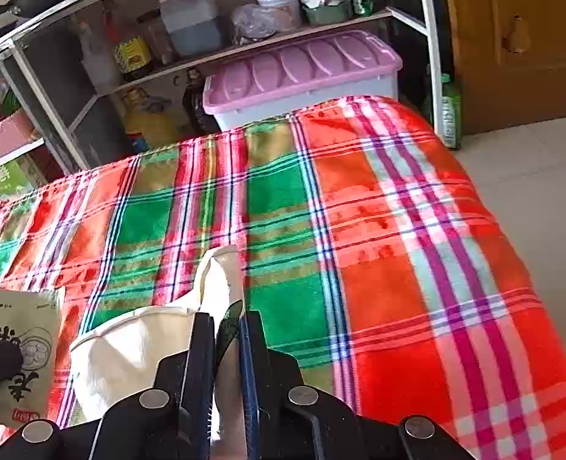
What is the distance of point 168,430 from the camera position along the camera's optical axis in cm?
6.7

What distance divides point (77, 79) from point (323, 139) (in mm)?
1004

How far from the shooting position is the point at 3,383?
0.134 m

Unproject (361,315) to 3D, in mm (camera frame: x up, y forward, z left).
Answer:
(-43, 186, -41)

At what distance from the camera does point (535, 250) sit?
757 millimetres

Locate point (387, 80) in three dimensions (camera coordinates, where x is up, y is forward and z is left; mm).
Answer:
(367, 863, -269)

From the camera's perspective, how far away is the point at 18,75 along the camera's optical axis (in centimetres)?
70.8

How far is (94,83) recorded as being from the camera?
3.312ft

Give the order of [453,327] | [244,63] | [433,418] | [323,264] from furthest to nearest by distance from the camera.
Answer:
[244,63] > [323,264] > [453,327] > [433,418]

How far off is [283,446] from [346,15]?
3.746 feet

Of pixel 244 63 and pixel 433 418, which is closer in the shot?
pixel 433 418

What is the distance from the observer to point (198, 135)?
1222 mm

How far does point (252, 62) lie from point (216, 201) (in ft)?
2.958

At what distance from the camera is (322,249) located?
223mm

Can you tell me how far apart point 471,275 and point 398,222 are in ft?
0.188

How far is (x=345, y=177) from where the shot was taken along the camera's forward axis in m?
0.263

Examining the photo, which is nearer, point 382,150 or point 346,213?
point 346,213

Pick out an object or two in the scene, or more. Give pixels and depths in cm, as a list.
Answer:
- plaid cloth [396, 285]: 19.2 cm
